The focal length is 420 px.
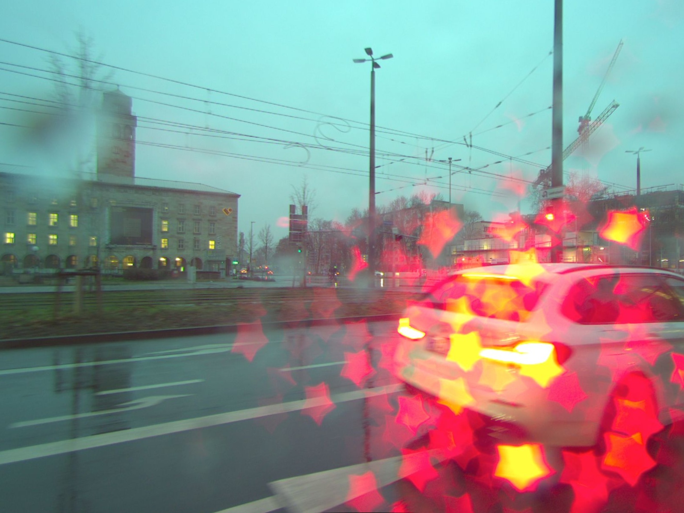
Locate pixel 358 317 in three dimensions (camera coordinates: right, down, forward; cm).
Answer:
(40, 141, 1014)

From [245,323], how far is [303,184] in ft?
52.1

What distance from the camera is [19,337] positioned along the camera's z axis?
23.3 feet

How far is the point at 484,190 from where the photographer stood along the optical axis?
16845mm

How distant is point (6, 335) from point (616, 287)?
870 centimetres

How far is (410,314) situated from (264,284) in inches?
780

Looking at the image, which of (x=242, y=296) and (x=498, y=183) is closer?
(x=242, y=296)

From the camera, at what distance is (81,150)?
9239mm

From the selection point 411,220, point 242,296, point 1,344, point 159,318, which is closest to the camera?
point 1,344

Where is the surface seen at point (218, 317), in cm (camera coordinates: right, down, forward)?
(-263, 125, 921)

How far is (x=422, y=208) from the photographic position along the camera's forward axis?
80.8 ft

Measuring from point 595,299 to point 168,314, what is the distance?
8597 mm

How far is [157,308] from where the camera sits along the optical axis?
10631mm

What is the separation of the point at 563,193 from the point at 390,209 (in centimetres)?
1081

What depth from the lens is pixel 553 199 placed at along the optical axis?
15.7 metres

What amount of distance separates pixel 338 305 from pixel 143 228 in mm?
45762

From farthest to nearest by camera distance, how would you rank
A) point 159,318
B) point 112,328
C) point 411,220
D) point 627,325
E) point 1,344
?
1. point 411,220
2. point 159,318
3. point 112,328
4. point 1,344
5. point 627,325

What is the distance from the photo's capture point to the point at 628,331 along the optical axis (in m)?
3.09

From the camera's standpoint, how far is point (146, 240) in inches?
2001

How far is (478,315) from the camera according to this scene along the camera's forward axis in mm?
3045

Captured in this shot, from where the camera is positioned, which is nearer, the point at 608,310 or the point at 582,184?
the point at 608,310

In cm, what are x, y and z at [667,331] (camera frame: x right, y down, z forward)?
(269, 60, 331)

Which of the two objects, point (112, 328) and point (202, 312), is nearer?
point (112, 328)
